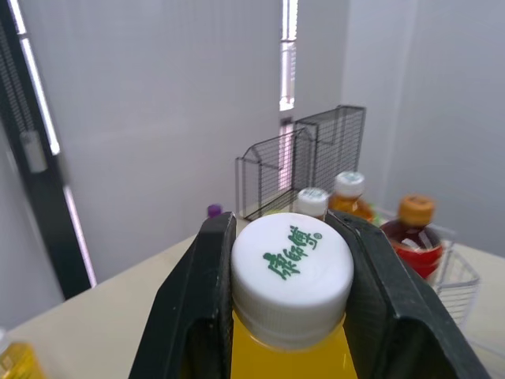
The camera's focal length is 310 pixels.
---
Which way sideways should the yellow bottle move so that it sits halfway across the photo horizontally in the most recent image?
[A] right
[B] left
[A] right
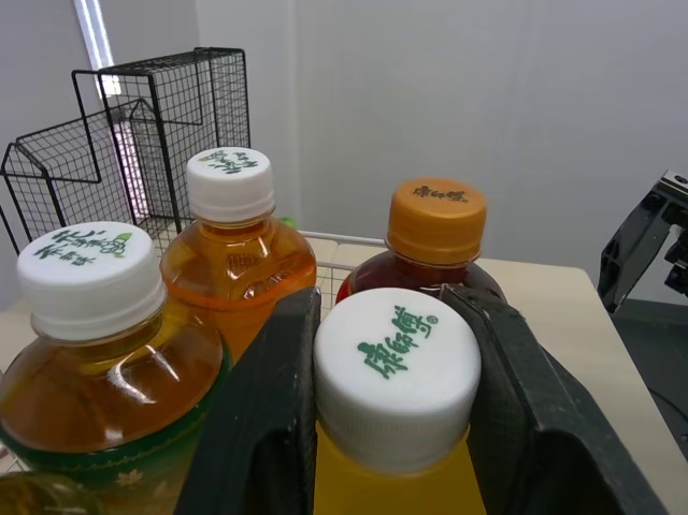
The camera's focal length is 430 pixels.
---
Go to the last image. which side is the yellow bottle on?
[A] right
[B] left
[B] left
